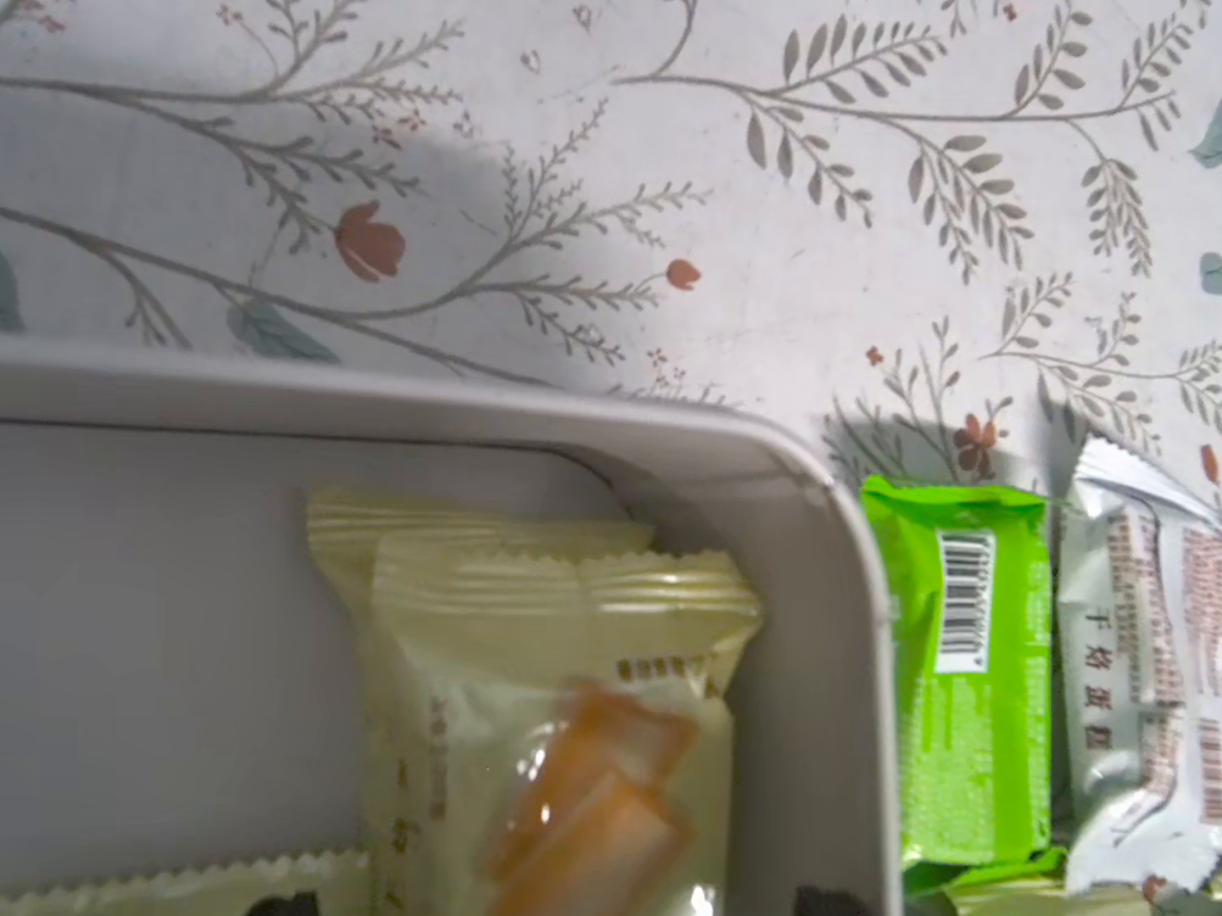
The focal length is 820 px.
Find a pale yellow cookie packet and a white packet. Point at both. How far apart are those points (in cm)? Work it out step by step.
Pale yellow cookie packet: at (558, 669), depth ≈ 9.5 cm
White packet: at (1143, 547), depth ≈ 17.3 cm
Offset in the image plane ≈ 12.6 cm
Depth offset = 17.3 - 9.5 = 7.8 cm
Straight-line distance = sqrt(offset in the image plane^2 + depth offset^2) = sqrt(12.6^2 + 7.8^2) = 14.8 cm
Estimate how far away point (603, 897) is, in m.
0.097
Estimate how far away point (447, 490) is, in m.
0.132
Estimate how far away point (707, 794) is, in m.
0.103
